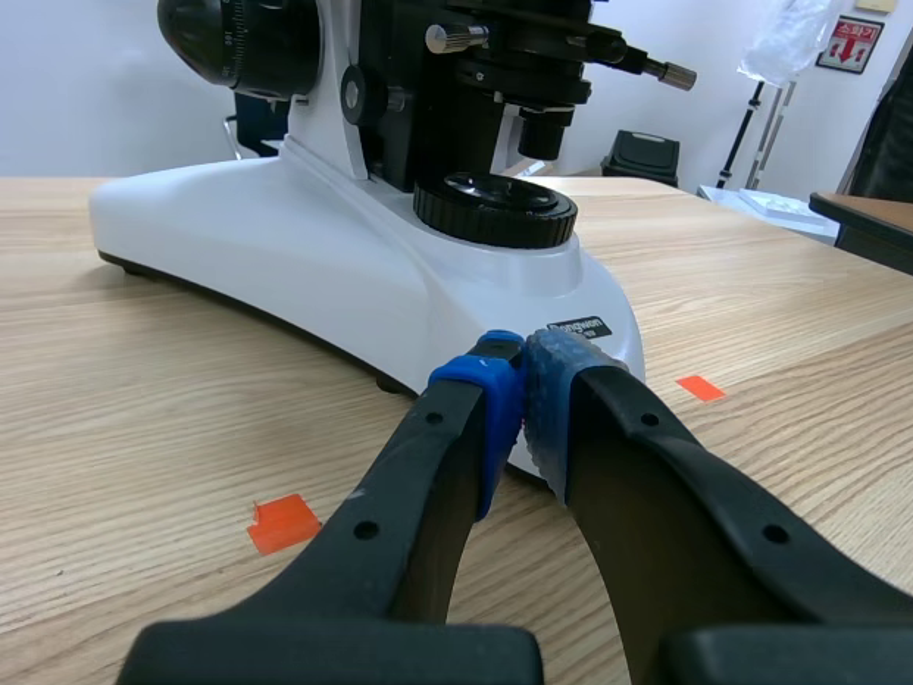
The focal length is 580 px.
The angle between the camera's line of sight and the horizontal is 28°.
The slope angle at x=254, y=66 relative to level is 65°.
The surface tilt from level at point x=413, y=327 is 89°.
